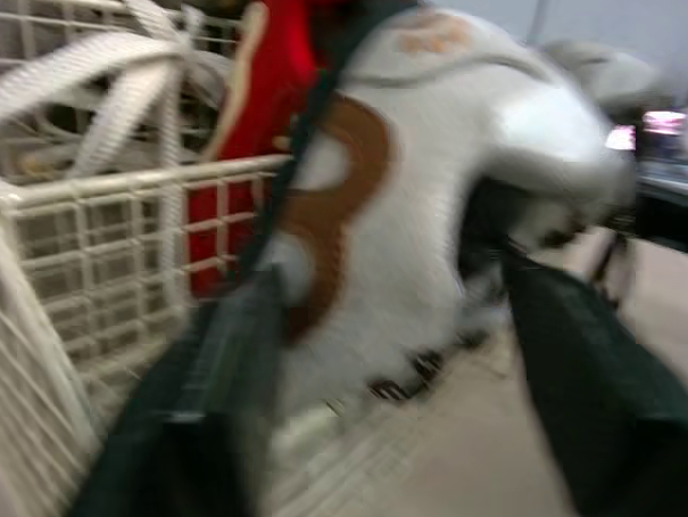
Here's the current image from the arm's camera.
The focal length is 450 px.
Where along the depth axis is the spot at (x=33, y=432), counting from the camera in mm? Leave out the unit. 131
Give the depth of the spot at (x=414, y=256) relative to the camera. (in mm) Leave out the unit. 87
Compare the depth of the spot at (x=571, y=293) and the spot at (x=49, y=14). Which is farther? spot at (x=49, y=14)
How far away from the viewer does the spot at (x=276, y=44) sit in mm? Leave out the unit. 151
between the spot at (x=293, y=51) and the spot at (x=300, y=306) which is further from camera spot at (x=293, y=51)
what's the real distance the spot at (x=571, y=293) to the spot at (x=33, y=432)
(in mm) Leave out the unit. 148
